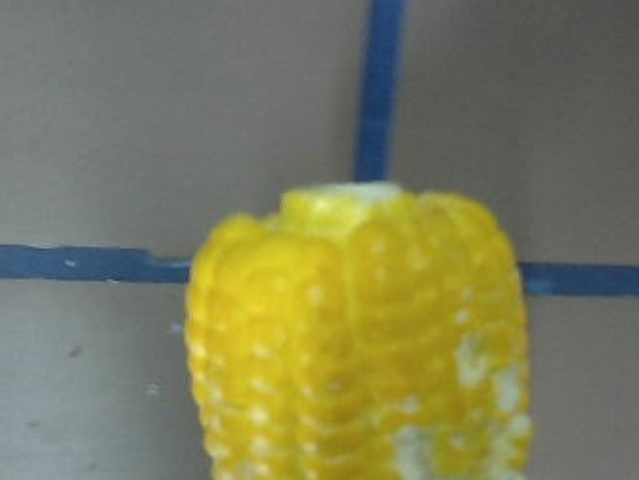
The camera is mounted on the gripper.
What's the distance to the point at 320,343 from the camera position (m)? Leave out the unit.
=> 0.120
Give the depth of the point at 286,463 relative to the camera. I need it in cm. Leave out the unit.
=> 12.5
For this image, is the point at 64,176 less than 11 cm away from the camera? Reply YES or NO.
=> NO
